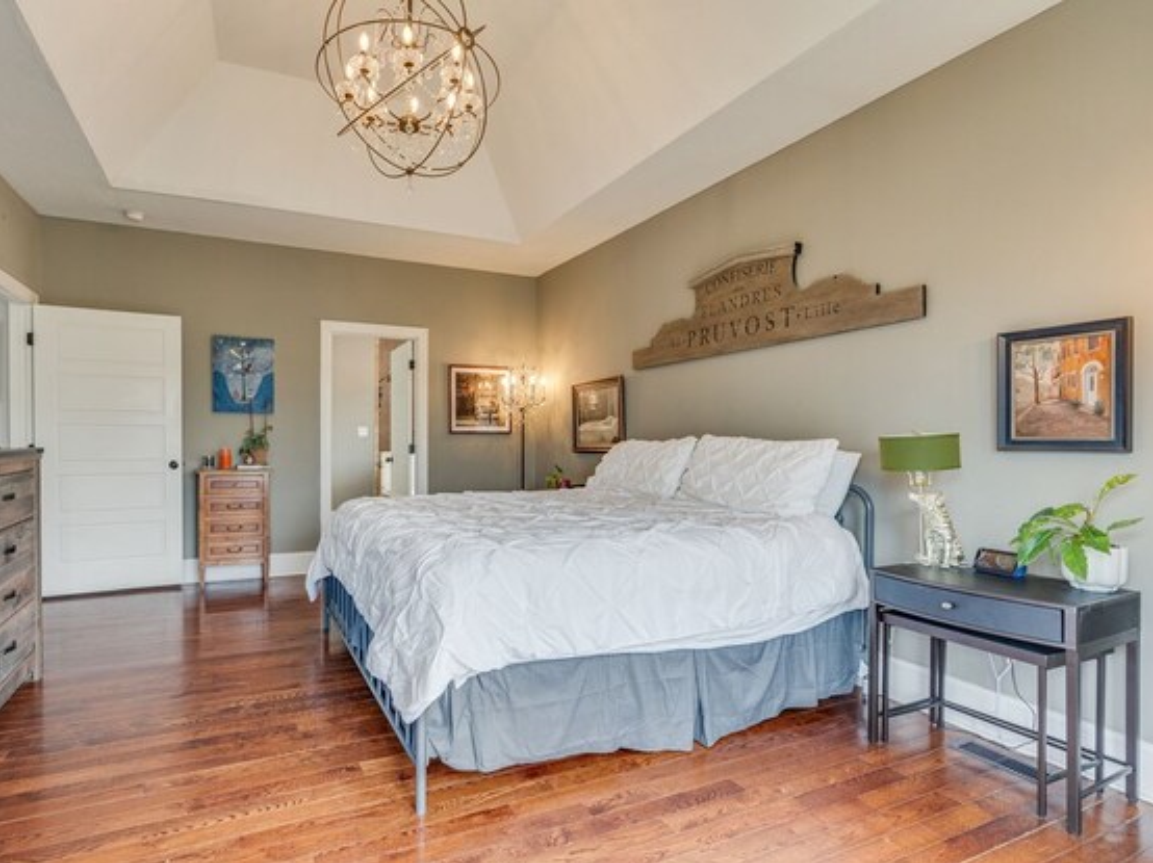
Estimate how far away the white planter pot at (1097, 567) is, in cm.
206.7
